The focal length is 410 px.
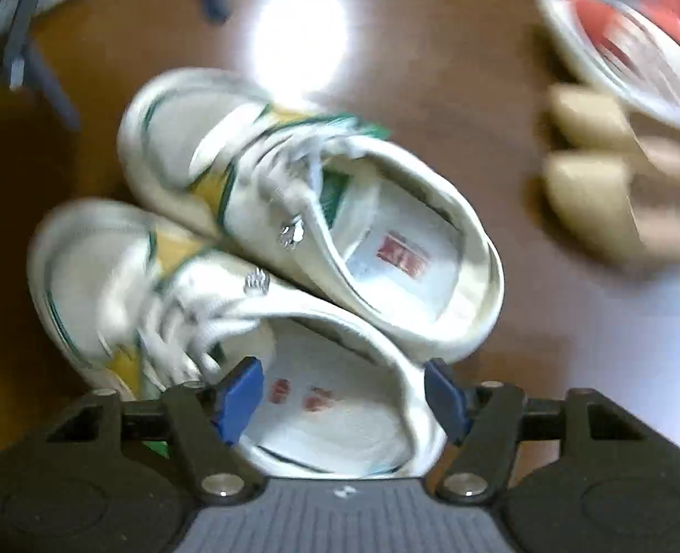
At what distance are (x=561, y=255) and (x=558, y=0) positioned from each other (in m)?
0.223

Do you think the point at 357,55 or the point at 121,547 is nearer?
the point at 121,547

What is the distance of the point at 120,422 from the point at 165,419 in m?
0.010

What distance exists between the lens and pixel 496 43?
11.92 inches

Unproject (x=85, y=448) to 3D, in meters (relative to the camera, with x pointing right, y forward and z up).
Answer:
(-0.045, 0.057, -0.030)

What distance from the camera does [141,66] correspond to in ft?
0.845

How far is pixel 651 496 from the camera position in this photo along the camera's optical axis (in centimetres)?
4.2

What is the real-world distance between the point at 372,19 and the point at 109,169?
235 millimetres

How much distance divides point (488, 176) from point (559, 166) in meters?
0.055

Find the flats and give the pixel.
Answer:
(633, 197)

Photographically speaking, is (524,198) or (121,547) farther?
(524,198)

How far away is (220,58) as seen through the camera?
266 millimetres

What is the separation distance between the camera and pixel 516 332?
0.272 metres

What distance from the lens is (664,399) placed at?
0.977ft

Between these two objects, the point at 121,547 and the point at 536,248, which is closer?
the point at 121,547

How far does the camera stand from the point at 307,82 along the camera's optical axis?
27.2 cm

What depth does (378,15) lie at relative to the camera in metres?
0.290

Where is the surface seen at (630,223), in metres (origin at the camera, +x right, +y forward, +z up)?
(0.211, 0.241, 0.039)
